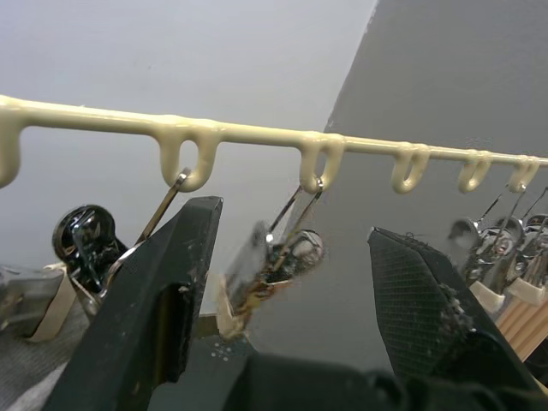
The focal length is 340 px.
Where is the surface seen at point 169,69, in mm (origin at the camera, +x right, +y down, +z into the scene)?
(-216, -277, 686)

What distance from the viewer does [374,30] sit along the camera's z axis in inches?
32.48

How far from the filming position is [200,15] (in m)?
0.669

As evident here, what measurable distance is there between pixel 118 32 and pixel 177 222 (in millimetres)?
684

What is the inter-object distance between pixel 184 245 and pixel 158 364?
0.076ft

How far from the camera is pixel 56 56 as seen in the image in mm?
587

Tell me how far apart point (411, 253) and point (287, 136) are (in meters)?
0.050

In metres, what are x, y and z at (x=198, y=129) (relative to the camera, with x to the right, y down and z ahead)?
(-0.025, -0.025, 0.111)

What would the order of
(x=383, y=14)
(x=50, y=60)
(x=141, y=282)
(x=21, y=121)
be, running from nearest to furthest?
(x=141, y=282), (x=21, y=121), (x=50, y=60), (x=383, y=14)

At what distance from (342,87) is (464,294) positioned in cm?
93.8

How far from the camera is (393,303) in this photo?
85mm

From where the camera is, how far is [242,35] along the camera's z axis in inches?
28.58

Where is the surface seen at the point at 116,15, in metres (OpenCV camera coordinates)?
(-0.287, -0.345, 0.607)

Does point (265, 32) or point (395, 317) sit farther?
point (265, 32)

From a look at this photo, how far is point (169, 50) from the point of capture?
673mm

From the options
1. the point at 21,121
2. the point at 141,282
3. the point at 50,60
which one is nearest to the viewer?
the point at 141,282

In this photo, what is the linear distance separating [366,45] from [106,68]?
1.985 feet

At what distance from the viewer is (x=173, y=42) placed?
26.38 inches

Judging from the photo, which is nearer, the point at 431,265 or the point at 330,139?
the point at 431,265

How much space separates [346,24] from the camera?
83.4 centimetres

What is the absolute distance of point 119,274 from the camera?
6.7 centimetres

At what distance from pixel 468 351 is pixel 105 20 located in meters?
0.735

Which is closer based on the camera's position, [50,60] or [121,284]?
[121,284]
